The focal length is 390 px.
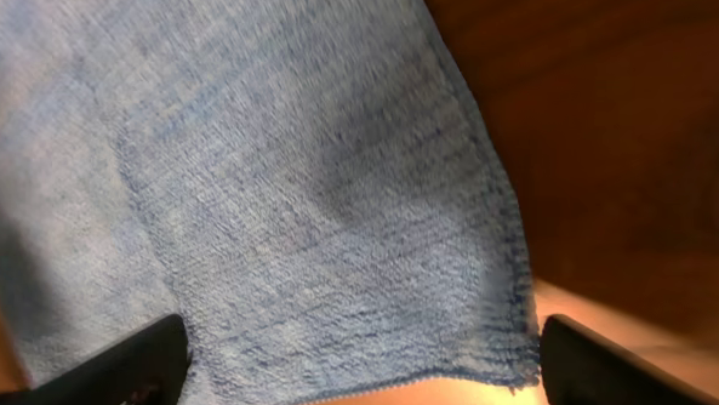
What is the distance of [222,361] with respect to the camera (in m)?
0.17

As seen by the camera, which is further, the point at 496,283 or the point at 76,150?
the point at 76,150

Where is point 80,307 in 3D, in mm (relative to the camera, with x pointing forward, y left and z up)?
(208, 149, -56)

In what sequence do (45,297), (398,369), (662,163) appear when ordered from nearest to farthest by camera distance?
(662,163) < (398,369) < (45,297)

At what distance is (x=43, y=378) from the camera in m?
0.24

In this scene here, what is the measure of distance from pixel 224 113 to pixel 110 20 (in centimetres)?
7.0

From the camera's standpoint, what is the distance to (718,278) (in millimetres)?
93

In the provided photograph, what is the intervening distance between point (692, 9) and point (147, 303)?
0.22 metres

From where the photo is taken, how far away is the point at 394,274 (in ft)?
0.43

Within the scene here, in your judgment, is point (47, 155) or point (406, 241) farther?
point (47, 155)

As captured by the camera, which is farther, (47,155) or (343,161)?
(47,155)

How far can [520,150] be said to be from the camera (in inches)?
4.19

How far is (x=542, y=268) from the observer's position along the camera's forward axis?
0.359 ft

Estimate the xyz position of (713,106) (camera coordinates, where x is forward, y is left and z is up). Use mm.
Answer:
(88, -80, 22)

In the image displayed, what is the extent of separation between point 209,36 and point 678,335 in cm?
17.1

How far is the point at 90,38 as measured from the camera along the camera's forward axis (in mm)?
169

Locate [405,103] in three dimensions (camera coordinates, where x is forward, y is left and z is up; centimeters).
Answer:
(11.8, -1.4, 3.0)

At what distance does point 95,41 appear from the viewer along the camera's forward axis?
0.17 meters

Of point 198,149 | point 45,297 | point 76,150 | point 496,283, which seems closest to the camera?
point 496,283

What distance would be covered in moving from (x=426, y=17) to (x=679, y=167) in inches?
2.93

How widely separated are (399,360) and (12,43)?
0.23 meters

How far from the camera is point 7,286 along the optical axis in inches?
9.28

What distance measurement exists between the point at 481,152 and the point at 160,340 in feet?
0.31
